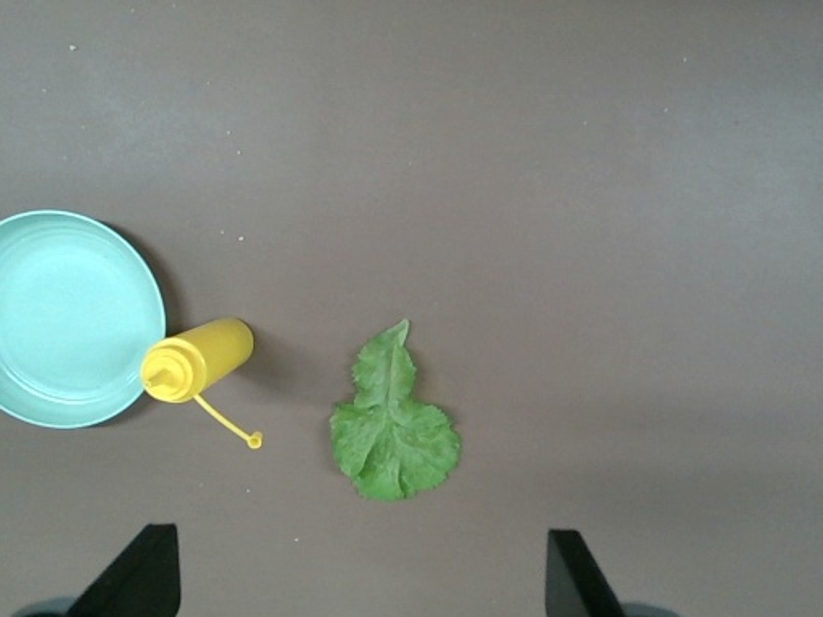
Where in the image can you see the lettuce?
<396, 422>
